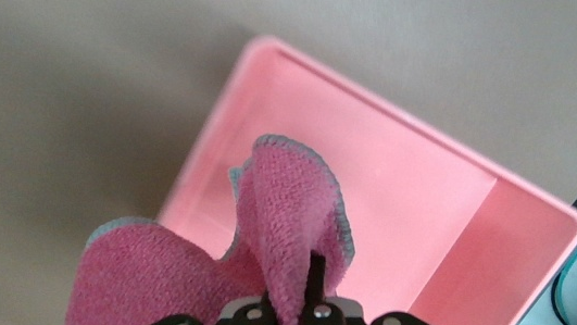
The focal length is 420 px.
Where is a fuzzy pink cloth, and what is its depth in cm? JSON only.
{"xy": [142, 274], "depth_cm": 15.1}
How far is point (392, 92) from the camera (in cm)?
34.8
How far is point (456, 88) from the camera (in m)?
0.350
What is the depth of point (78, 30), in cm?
32.3
